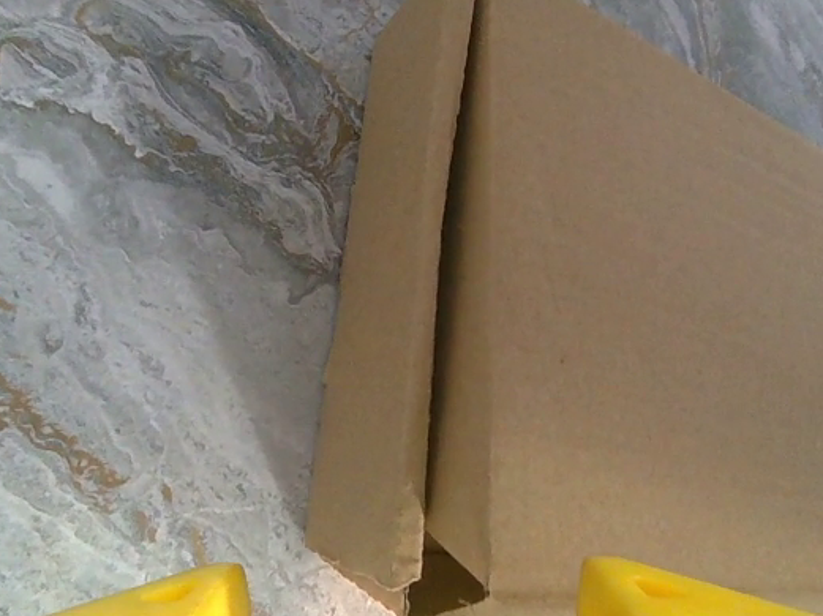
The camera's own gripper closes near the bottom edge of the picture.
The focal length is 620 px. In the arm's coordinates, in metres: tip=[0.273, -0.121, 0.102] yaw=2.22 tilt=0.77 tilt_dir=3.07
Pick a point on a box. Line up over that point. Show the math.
Box: at (616, 340)
Where the gripper would land: (234, 521)
Offset right in the image ~ 0.078 m
Offset up in the image ~ 0.046 m
Image right, in the arm's axes = (cos(yaw), sin(yaw)) = (cos(2.22), sin(2.22)) = (-0.605, 0.797)
Image up, in the arm's axes = (-sin(yaw), cos(yaw)) = (-0.797, -0.605)
Move = offset right * image right + offset up * image up = 0.078 * (-0.605, 0.797) + 0.046 * (-0.797, -0.605) = (-0.084, 0.034) m
Goal = tip + move = (0.273, -0.121) + (-0.084, 0.034) = (0.189, -0.087) m
Length of the move = sqrt((-0.084)**2 + 0.034**2) = 0.091 m
Lined up before the move (within 0.02 m)? 0.091 >= 0.02, so no
